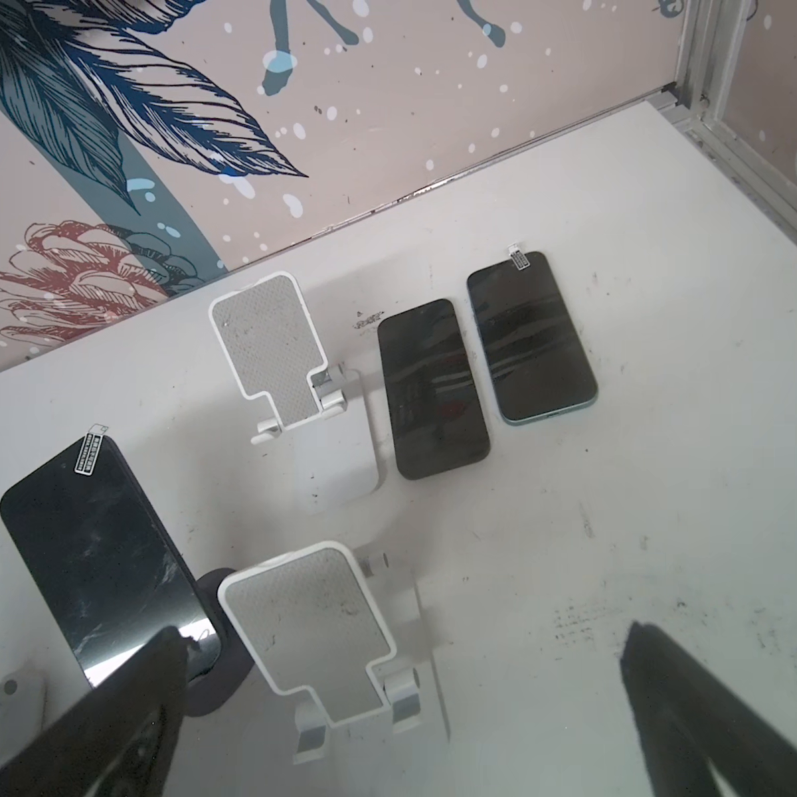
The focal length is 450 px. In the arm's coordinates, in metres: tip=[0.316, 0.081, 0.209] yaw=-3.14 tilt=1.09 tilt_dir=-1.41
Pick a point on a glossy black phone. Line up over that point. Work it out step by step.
Glossy black phone: pixel (432, 396)
Where the gripper would land: (505, 690)
Error right in the picture ≈ -0.033 m
Error up in the picture ≈ 0.185 m
Picture right, in the arm's axes = (cos(yaw), sin(yaw)) = (cos(-3.14), sin(-3.14)) = (-1.000, -0.002)
Picture up, in the arm's axes = (-sin(yaw), cos(yaw)) = (0.002, -1.000)
Move = error right × picture right + error up × picture up = -0.033 × (-1.000, -0.002) + 0.185 × (0.002, -1.000) = (0.033, -0.185) m
New position = tip + move = (0.316, 0.081) + (0.033, -0.185) = (0.349, -0.104) m
Length of the move = √(0.033² + (-0.185)²) = 0.188 m
Lined up before moving (within 0.02 m)? 0.188 ≥ 0.02, so no
